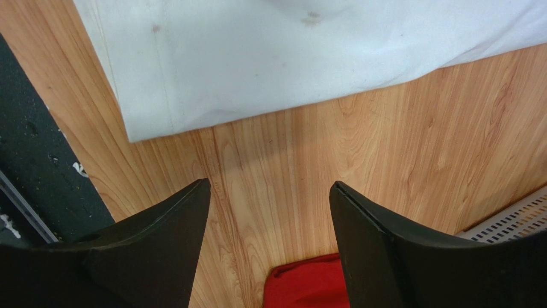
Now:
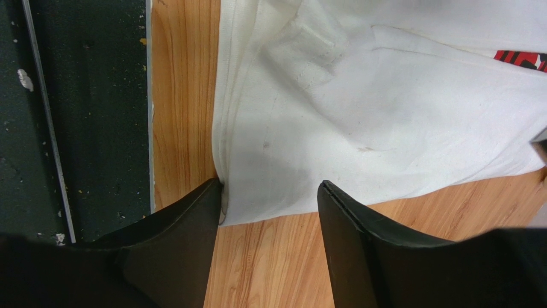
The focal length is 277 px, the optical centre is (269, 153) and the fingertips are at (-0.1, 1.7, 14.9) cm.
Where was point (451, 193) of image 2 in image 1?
[479, 77]
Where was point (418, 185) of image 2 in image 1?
[411, 61]
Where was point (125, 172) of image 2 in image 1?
[30, 108]
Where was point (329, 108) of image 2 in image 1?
out of view
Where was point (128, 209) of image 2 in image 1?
[59, 151]
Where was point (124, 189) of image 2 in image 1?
[41, 128]
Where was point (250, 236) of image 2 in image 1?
[206, 160]
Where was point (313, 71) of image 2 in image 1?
out of view
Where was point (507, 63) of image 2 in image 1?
out of view
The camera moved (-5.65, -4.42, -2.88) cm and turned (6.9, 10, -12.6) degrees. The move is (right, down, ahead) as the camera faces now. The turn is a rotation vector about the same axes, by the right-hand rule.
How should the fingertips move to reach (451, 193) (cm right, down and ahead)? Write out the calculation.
Same point in image 1: (479, 77)
Lens distortion: small
With the camera's turn undone = (479, 77) rotated by (-6.9, -10, 12.6) degrees = (415, 154)
Shift in y = 154 - 193 = -39 px
Pixels from centre = 154 - 153 = 1 px
Depth = (focal length * move down - pixels from centre * move ahead) / shift = (277 * (-4.42) - 1 * (-2.88)) / (-39) = (-1224.34 - (-2.88)) / (-39) = -1221.46 / (-39) = 31.3 cm
Right of the camera: about 20.9 cm
Down from the camera: about 4.7 cm
From the fingertips = (right, down, depth) - fingertips = (20.9, 4.7, 31.3) - (-0.1, 1.7, 14.9) = (21.0, 3.0, 16.4) cm
Between the fingers? no
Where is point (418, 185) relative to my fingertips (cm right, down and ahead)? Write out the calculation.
Same point in image 1: (411, 61)
Lens distortion: small
With the camera's turn undone = (411, 61) rotated by (-6.9, -10, 12.6) degrees = (363, 126)
Shift in y = 126 - 185 = -59 px
Pixels from centre = 126 - 153 = -27 px
Depth = (focal length * move down - pixels from centre * move ahead) / shift = (277 * (-4.42) - (-27) * (-2.88)) / (-59) = (-1224.34 - 77.76) / (-59) = -1302.1 / (-59) = 22.1 cm
Right of the camera = (x - centre x) * depth / focal length = (418 - 269) * 22.1 / 277 = 11.9 cm
Down from the camera = (y - centre y) * depth / focal length = (185 - 153) * 22.1 / 277 = 2.6 cm
From the fingertips = (right, down, depth) - fingertips = (11.9, 2.6, 22.1) - (-0.1, 1.7, 14.9) = (12.0, 0.9, 7.2) cm
Between the fingers? no
